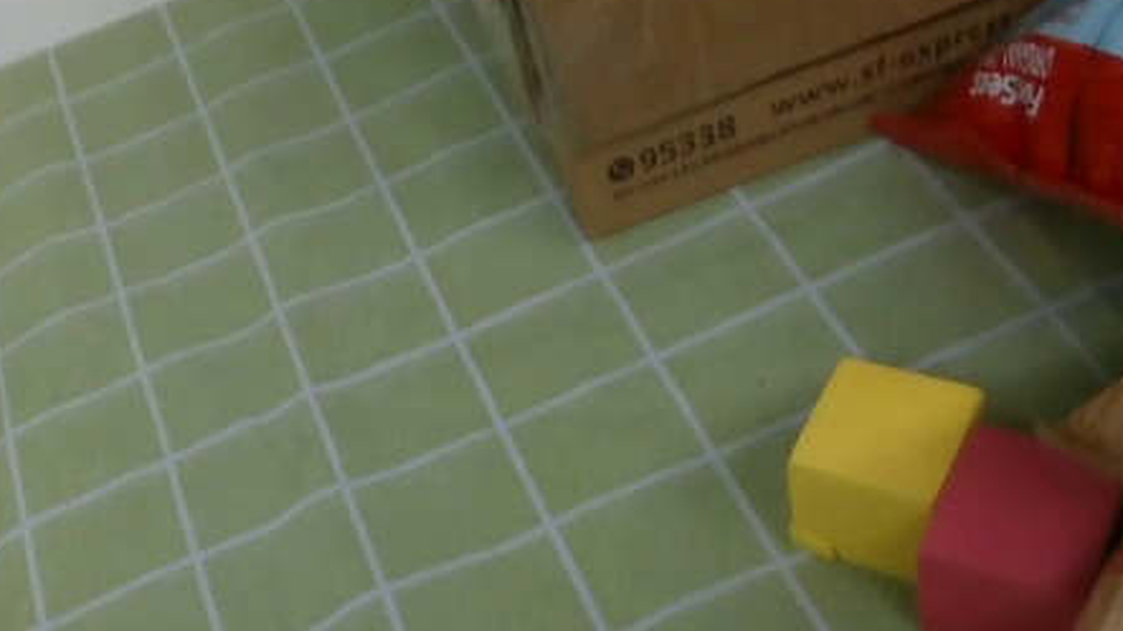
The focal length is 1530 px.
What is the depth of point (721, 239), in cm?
46.9
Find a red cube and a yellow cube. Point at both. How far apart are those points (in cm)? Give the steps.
Red cube: pixel (1015, 541), depth: about 33.8 cm
Yellow cube: pixel (880, 462), depth: about 36.1 cm
Offset in the image plane: about 2.8 cm
Depth offset = 36.1 - 33.8 = 2.3 cm
Straight-line distance = sqrt(offset in the image plane^2 + depth offset^2) = sqrt(2.8^2 + 2.3^2) = 3.6 cm
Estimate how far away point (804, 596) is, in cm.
38.6
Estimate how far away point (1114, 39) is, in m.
0.36
